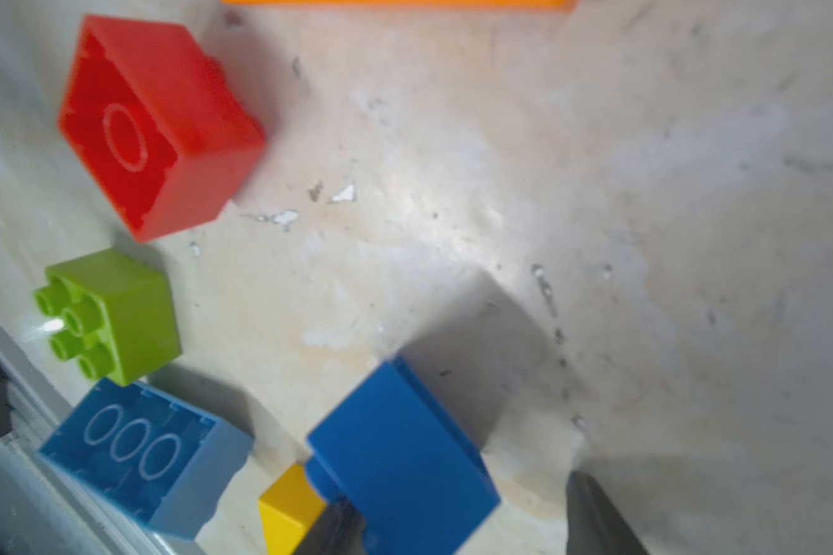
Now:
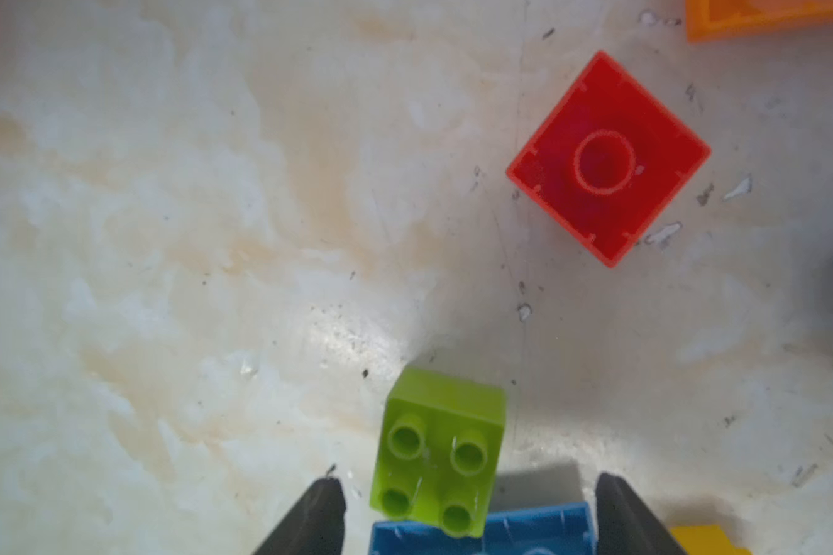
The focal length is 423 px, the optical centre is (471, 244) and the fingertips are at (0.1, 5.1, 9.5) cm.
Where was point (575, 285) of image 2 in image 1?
[225, 241]
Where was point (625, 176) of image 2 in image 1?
[140, 159]
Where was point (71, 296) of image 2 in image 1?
out of view
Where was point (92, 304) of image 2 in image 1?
out of view
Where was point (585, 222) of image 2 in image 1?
[120, 193]
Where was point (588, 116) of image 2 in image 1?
[103, 85]
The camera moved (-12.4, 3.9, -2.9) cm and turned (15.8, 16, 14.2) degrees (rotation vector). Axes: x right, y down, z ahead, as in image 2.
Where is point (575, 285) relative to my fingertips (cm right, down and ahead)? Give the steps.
Match in image 1: (225, 241)
Lens distortion: small
Without the rotation = (225, 241) rotated by (-15.8, -16, -14.2) degrees = (31, 475)
Disparity in x = 31 − 575 = -544 px
Pixels from centre = 31 − 471 = -440 px
Depth = (focal length × move right − pixels from centre × move ahead) ÷ disparity = (423 × (-12.4) − (-440) × (-2.9)) ÷ (-544) = (-5245.2 − 1276) ÷ (-544) = -6521.2 ÷ (-544) = 12.0 cm
Right of the camera = (x − centre x) × depth ÷ focal length = (575 − 471) × 12.0 ÷ 423 = 3.0 cm
Down from the camera = (y − centre y) × depth ÷ focal length = (285 − 244) × 12.0 ÷ 423 = 1.2 cm
From the fingertips = (right, down, depth) − fingertips = (3.0, 1.2, 12.0) − (0.1, 5.1, 9.5) = (2.9, -3.9, 2.5) cm
Between the fingers? no
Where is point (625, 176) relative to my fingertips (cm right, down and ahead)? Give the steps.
Match in image 1: (140, 159)
Lens distortion: small
Without the rotation = (140, 159) rotated by (-15.8, -16, -14.2) degrees = (-117, 400)
Disparity in x = -117 − 625 = -742 px
Pixels from centre = -117 − 471 = -588 px
Depth = (focal length × move right − pixels from centre × move ahead) ÷ disparity = (423 × (-12.4) − (-588) × (-2.9)) ÷ (-742) = (-5245.2 − 1705.2) ÷ (-742) = -6950.4 ÷ (-742) = 9.4 cm
Right of the camera = (x − centre x) × depth ÷ focal length = (625 − 471) × 9.4 ÷ 423 = 3.4 cm
Down from the camera = (y − centre y) × depth ÷ focal length = (176 − 244) × 9.4 ÷ 423 = -1.5 cm
From the fingertips = (right, down, depth) − fingertips = (3.4, -1.5, 9.4) − (0.1, 5.1, 9.5) = (3.3, -6.6, -0.1) cm
Between the fingers? no
